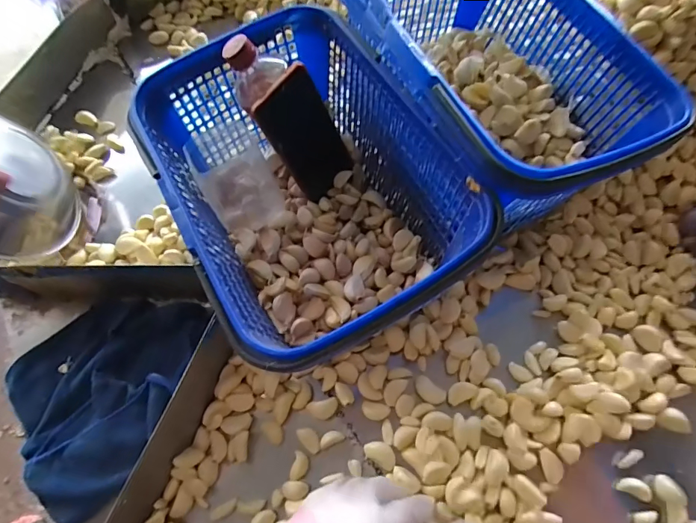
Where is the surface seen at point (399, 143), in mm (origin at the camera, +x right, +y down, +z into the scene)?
(52, -118, 426)

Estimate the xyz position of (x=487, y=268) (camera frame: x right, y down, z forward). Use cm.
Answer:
(16.5, 0.9, 50.4)

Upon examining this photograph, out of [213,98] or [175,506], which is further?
[213,98]

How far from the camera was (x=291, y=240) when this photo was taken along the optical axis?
0.471 meters

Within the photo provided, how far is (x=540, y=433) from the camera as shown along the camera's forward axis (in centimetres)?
43.0

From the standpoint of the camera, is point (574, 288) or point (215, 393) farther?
point (574, 288)

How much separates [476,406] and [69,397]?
1.447ft

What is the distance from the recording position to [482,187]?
0.341m

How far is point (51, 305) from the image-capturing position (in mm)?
520

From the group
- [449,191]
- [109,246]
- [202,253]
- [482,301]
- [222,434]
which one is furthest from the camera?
[109,246]

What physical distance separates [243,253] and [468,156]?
0.791 feet

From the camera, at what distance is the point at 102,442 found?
16.66 inches

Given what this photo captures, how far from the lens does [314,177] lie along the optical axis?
0.486 m

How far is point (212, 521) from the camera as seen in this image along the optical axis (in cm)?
41.2

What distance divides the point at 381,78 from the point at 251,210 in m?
0.203

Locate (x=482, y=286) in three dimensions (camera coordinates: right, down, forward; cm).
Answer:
(15.8, 3.0, 50.0)

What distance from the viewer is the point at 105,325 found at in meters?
0.494

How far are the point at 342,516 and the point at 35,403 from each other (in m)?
0.394

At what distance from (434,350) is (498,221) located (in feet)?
0.603

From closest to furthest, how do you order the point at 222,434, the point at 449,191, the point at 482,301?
the point at 449,191, the point at 222,434, the point at 482,301

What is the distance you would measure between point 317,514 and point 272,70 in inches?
16.99

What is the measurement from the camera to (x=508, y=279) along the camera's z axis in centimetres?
50.8

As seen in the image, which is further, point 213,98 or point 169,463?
point 213,98
